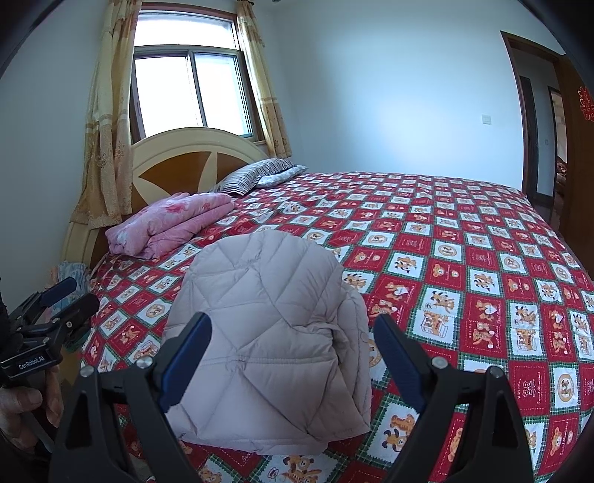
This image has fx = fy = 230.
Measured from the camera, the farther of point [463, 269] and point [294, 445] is point [463, 269].
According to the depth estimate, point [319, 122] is 2.155m from the camera.
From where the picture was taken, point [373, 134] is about 1.927m away.
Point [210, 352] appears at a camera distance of 0.208m.
